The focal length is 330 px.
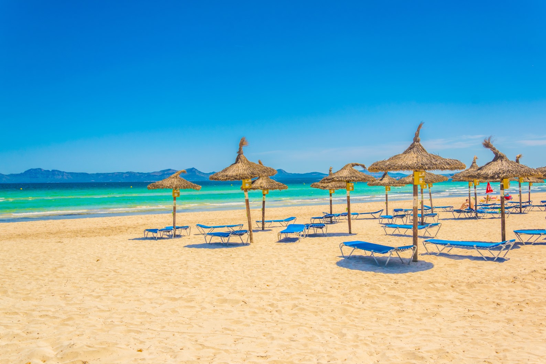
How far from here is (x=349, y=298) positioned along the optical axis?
16.6 ft

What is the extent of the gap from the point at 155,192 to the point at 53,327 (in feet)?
174

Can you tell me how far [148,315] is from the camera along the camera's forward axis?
4486mm

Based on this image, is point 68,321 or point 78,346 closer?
point 78,346

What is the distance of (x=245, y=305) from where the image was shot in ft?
15.9

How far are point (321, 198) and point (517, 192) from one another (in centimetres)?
2496

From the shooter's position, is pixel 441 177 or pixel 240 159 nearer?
pixel 240 159

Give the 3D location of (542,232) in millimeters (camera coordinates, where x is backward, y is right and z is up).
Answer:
(-8425, 6971, -1324)

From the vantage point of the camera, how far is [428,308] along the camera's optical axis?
15.2ft

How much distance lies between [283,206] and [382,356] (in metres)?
25.7

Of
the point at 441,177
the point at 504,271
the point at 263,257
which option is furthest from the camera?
the point at 441,177

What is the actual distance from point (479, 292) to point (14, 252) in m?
11.2

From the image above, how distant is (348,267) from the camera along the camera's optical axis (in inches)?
269

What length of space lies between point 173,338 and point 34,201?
125ft

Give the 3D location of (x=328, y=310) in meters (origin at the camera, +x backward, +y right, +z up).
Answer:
(-4.60, 0.78, -1.83)

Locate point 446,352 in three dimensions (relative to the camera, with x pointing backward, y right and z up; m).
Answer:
(-3.38, 1.81, -1.78)

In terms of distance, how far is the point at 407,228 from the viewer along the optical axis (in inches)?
396

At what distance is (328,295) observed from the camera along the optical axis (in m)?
5.19

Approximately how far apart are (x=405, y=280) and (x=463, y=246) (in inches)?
93.4

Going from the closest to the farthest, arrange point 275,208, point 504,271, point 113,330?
point 113,330
point 504,271
point 275,208

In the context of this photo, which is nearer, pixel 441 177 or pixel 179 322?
pixel 179 322

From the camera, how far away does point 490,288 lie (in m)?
5.29

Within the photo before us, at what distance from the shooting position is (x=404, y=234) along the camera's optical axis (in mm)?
10893
